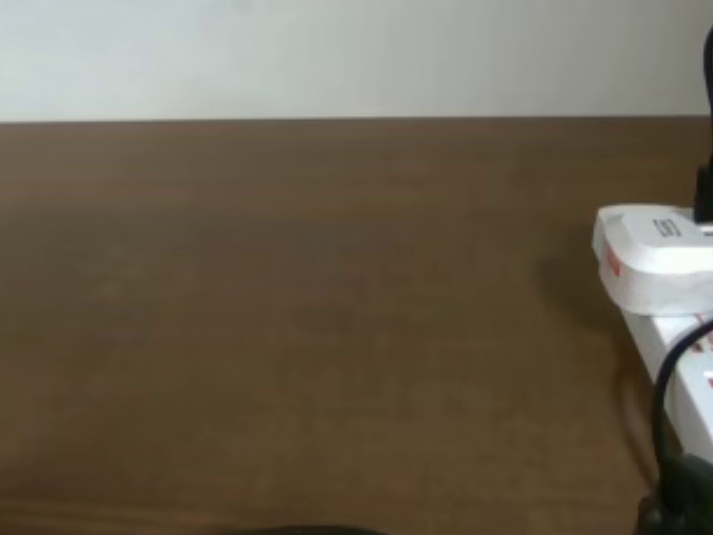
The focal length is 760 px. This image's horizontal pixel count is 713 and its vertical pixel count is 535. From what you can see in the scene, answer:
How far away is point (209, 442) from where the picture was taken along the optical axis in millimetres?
330

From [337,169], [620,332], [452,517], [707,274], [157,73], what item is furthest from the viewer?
[157,73]

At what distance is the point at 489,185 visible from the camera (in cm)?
52.7

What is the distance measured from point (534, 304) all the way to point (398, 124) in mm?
246

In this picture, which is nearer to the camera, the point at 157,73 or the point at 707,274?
the point at 707,274

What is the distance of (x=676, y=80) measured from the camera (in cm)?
60.6

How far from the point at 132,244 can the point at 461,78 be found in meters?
0.30

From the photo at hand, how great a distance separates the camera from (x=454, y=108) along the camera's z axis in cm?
61.7

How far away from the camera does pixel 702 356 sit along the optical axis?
1.115ft

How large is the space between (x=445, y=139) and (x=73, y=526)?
399 millimetres

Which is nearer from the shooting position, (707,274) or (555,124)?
(707,274)

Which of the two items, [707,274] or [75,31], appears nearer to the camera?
[707,274]

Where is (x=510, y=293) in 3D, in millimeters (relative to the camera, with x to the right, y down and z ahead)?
(83, 13, 423)

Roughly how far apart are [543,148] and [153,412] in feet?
1.18

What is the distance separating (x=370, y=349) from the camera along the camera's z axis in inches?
15.04

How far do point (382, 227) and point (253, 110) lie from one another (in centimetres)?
19.9

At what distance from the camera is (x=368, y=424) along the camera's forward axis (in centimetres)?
34.1

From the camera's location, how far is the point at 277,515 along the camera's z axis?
300 millimetres

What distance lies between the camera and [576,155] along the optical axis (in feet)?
1.85

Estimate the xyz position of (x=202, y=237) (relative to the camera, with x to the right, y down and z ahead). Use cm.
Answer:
(-9.7, -1.9, 47.0)

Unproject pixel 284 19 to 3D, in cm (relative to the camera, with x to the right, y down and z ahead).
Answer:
(-5.7, -19.2, 57.4)

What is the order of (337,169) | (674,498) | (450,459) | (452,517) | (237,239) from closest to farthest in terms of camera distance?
(674,498)
(452,517)
(450,459)
(237,239)
(337,169)

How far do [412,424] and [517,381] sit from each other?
0.06m
